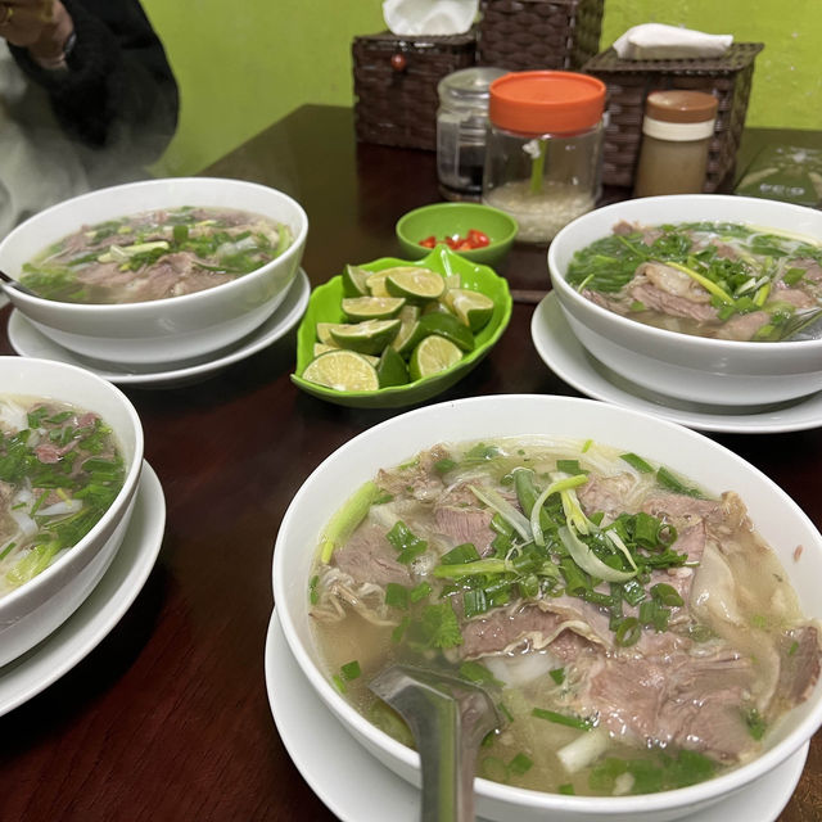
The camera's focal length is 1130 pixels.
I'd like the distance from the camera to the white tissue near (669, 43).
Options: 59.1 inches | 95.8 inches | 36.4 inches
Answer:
36.4 inches
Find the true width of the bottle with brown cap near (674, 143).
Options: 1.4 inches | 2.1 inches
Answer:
2.1 inches
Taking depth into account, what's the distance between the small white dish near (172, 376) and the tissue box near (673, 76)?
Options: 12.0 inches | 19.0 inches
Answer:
19.0 inches
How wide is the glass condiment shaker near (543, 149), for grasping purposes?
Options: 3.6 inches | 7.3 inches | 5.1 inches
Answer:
3.6 inches
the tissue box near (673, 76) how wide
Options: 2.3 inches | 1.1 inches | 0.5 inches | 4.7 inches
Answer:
4.7 inches
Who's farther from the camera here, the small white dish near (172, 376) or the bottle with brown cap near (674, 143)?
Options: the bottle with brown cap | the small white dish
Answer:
the bottle with brown cap
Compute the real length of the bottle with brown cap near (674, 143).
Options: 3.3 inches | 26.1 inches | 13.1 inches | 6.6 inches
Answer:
3.3 inches
